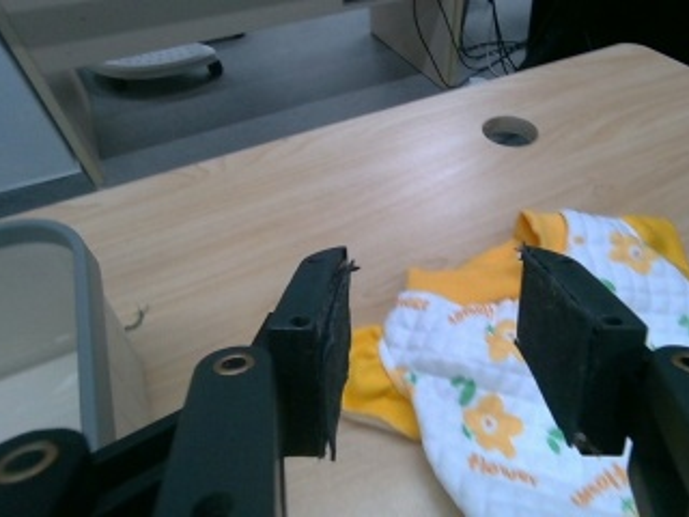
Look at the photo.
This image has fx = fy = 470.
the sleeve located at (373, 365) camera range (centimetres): 24.0
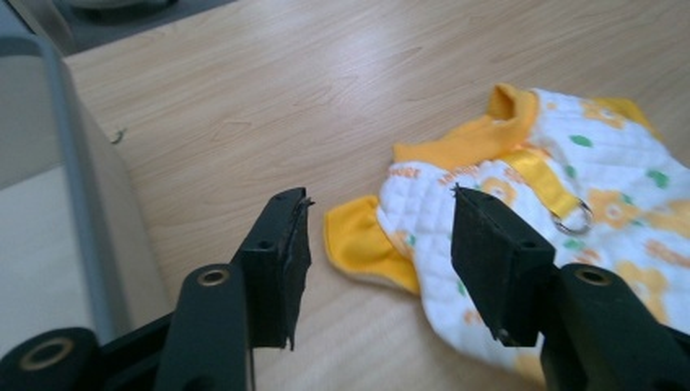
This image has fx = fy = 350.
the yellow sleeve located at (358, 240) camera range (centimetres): 19.8
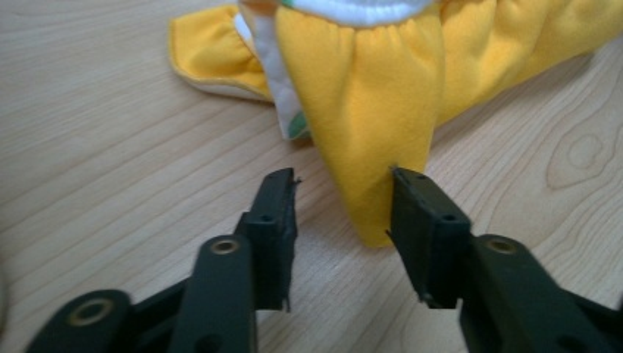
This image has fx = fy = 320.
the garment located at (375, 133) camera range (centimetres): 9.5
